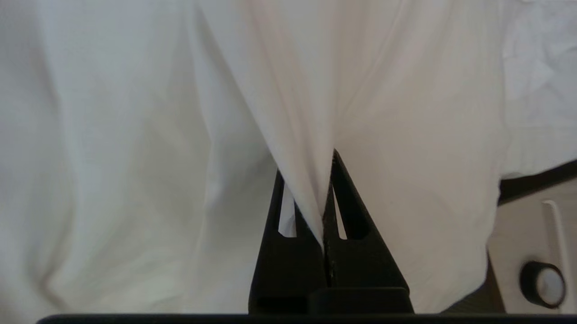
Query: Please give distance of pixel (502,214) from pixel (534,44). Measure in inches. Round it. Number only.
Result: 9
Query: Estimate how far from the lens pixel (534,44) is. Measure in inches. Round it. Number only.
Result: 13
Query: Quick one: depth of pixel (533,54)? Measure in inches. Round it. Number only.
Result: 13
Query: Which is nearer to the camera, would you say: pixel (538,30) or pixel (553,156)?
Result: pixel (538,30)
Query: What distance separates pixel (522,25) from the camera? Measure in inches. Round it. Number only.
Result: 12
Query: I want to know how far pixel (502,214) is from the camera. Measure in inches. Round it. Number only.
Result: 16
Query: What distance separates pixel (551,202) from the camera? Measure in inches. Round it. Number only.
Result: 17
